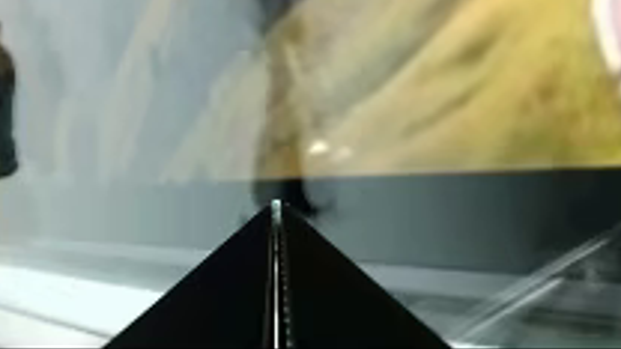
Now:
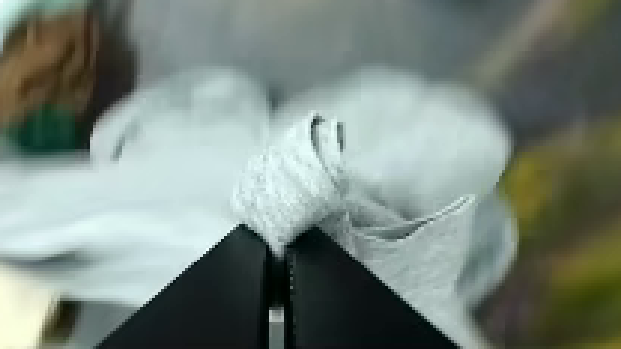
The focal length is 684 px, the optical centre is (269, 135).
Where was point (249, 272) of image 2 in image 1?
on the gripper
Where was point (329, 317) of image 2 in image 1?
on the gripper
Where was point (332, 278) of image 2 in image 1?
on the gripper
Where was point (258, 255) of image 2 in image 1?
on the gripper
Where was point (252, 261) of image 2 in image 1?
on the gripper
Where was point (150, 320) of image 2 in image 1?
on the gripper
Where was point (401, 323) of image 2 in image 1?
on the gripper
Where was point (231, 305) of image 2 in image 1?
on the gripper
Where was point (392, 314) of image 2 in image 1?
on the gripper
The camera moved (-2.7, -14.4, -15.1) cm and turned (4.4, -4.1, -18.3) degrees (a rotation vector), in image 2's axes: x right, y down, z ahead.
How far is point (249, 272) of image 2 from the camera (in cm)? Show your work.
Same point in image 1: it moves with the camera, so can't triangulate
Depth: about 15.2 cm
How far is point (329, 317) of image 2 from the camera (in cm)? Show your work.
Same point in image 1: it moves with the camera, so can't triangulate
Depth: about 13.8 cm
